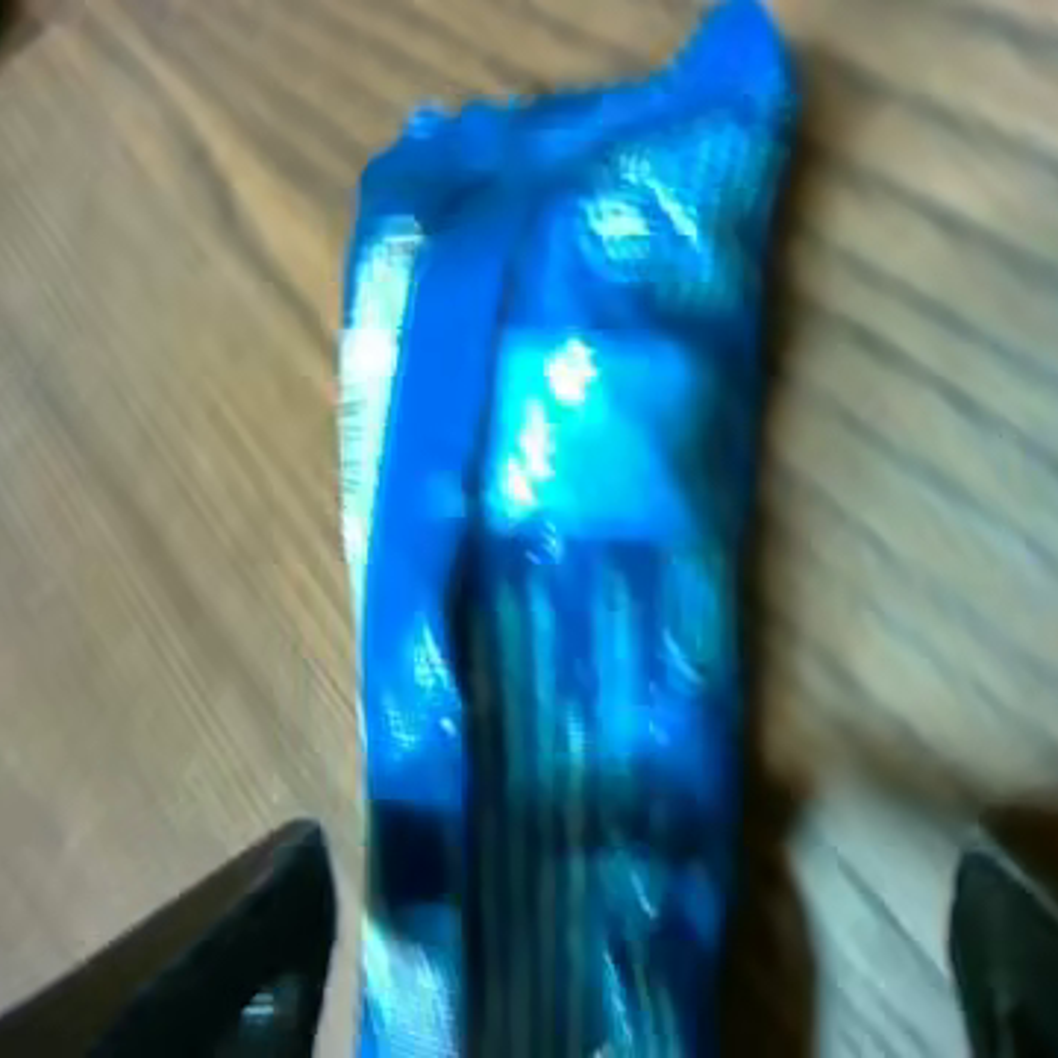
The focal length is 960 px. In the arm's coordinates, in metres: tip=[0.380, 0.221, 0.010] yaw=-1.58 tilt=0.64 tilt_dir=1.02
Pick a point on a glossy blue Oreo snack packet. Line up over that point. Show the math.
Glossy blue Oreo snack packet: at (548, 371)
Spot straight below the gripper: (639, 875)
Error right in the image ≈ -0.007 m
Error up in the image ≈ 0.049 m
Image right, in the arm's axes = (cos(yaw), sin(yaw)) = (cos(-1.58), sin(-1.58)) = (-0.009, -1.000)
Image up, in the arm's axes = (-sin(yaw), cos(yaw)) = (1.000, -0.009)
Move = error right × image right + error up × image up = -0.007 × (-0.009, -1.000) + 0.049 × (1.000, -0.009) = (0.049, 0.007) m
Goal = tip + move = (0.380, 0.221) + (0.049, 0.007) = (0.429, 0.228) m
Distance to move = √(0.049² + 0.007²) = 0.049 m
Already lined up (within 0.02 m)? 0.049 ≥ 0.02, so no
